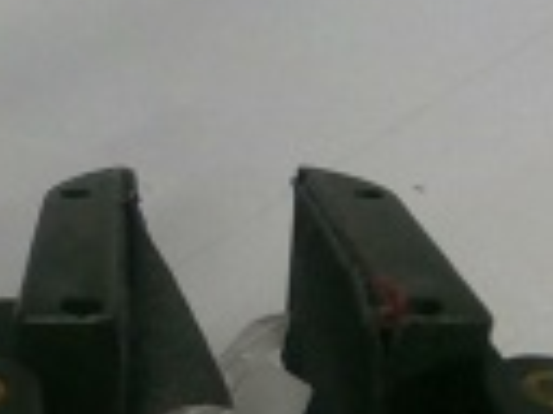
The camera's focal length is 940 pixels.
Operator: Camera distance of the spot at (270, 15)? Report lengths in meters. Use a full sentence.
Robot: From the viewpoint of this photo, the spot at (270, 15) is 0.151 m away.
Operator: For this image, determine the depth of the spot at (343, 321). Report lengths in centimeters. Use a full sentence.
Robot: Looking through the camera, the spot at (343, 321) is about 9.2 cm away.
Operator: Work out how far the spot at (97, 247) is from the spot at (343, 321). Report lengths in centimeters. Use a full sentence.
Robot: distance from the spot at (97, 247) to the spot at (343, 321) is roughly 2.5 cm
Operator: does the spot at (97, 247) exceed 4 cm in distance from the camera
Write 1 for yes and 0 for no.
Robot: 1
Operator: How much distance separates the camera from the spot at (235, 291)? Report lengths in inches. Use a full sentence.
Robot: Measured from the camera, the spot at (235, 291) is 5.3 in away.
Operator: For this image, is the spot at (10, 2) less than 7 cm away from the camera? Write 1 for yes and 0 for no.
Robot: 0
